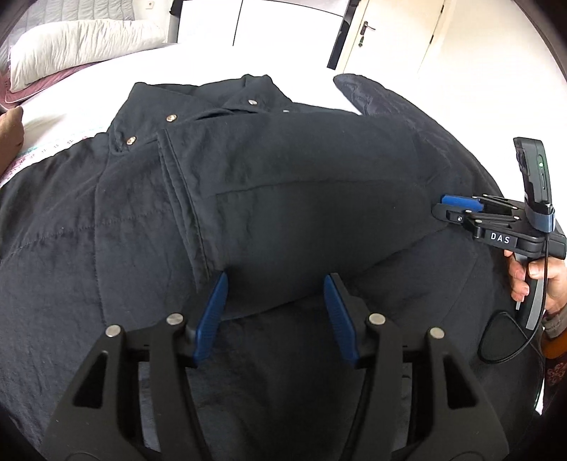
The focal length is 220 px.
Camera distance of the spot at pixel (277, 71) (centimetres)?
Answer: 55.1 centimetres
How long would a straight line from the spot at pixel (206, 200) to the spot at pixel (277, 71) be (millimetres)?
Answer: 618 millimetres
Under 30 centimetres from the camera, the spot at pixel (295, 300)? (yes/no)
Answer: Yes
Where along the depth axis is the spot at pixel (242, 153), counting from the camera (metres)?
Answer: 0.162 metres
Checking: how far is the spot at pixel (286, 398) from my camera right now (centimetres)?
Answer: 8.2 centimetres
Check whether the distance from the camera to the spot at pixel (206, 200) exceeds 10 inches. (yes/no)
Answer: No
